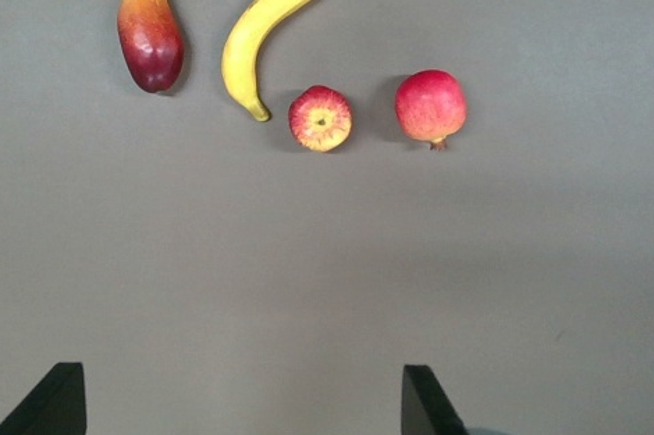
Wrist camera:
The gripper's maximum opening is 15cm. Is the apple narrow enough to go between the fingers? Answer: yes
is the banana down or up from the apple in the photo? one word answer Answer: up
